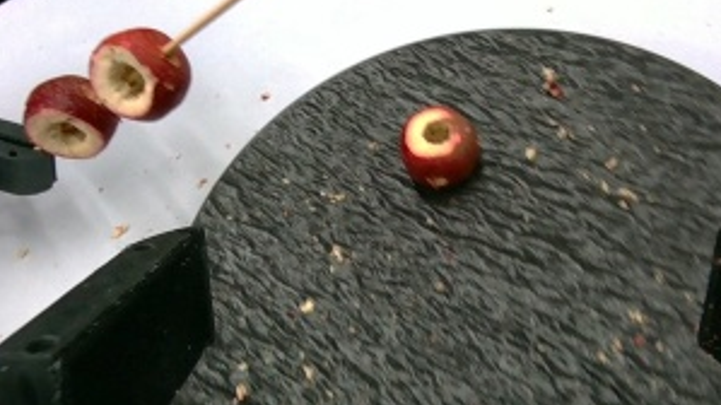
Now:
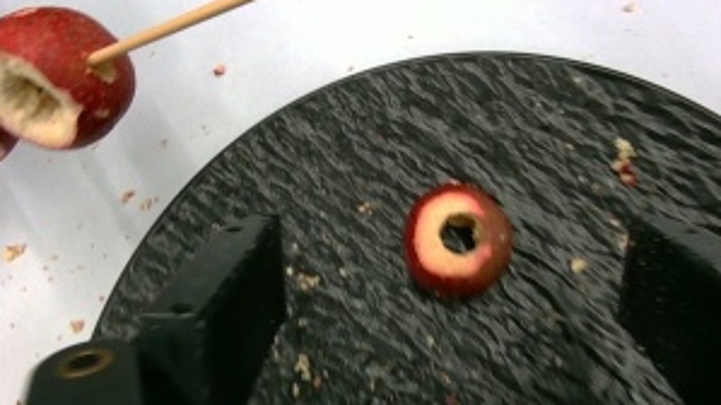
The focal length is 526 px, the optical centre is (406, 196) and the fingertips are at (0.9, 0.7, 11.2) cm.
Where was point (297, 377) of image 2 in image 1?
[332, 260]
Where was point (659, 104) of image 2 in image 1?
[568, 42]
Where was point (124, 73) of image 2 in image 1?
[184, 63]
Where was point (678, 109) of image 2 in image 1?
[582, 42]
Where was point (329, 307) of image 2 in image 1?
[351, 214]
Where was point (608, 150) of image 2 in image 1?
[539, 78]
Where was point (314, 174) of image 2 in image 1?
[330, 133]
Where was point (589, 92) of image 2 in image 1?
[518, 46]
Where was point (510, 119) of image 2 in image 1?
[468, 73]
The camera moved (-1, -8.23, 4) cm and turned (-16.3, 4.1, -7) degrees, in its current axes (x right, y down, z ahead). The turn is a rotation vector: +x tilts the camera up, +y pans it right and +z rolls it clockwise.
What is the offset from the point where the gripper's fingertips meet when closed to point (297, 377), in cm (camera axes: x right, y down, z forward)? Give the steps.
Match in image 1: (332, 260)
Lens distortion: small
With the camera's turn undone = (332, 260) rotated by (16.3, -4.1, 7) degrees = (294, 97)
Parallax in y = 97 - 377 = -280 px
Pixels from centre = 97 - 196 = -99 px
Depth = (focal length * move down - pixels from centre * move ahead) / parallax = (526 * (-8.23) - (-99) * 4) / (-280) = (-4328.98 - (-396)) / (-280) = -3932.98 / (-280) = 14.0 cm
Right of the camera = (x - centre x) * depth / focal length = (297 - 406) * 14.0 / 526 = -2.9 cm
Down from the camera = (y - centre y) * depth / focal length = (377 - 196) * 14.0 / 526 = 4.8 cm
Offset = (right, down, depth) - fingertips = (-2.9, 4.8, 14.0) - (0.9, 0.7, 11.2) = (-3.8, 4.1, 2.8) cm
Would closing now pinch that exact spot? no
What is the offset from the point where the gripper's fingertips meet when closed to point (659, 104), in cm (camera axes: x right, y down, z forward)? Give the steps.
Match in image 1: (568, 42)
Lens distortion: small
With the camera's turn undone = (568, 42) rotated by (16.3, -4.1, 7) degrees = (575, -112)
Parallax in y = -112 - 104 = -216 px
Pixels from centre = -112 - 196 = -308 px
Depth = (focal length * move down - pixels from centre * move ahead) / parallax = (526 * (-8.23) - (-308) * 4) / (-216) = (-4328.98 - (-1232)) / (-216) = -3096.98 / (-216) = 14.3 cm
Right of the camera = (x - centre x) * depth / focal length = (659 - 406) * 14.3 / 526 = 6.9 cm
Down from the camera = (y - centre y) * depth / focal length = (104 - 196) * 14.3 / 526 = -2.5 cm
Offset = (right, down, depth) - fingertips = (6.9, -2.5, 14.3) - (0.9, 0.7, 11.2) = (6.0, -3.2, 3.1) cm
Would closing now pinch that exact spot? no
